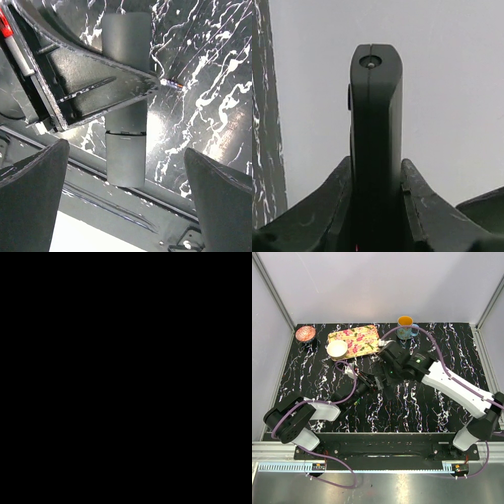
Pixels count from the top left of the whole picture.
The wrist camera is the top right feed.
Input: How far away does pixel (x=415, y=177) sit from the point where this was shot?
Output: 12cm
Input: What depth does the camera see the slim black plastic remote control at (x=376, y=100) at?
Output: 9cm
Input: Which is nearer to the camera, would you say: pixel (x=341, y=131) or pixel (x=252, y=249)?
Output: pixel (x=252, y=249)
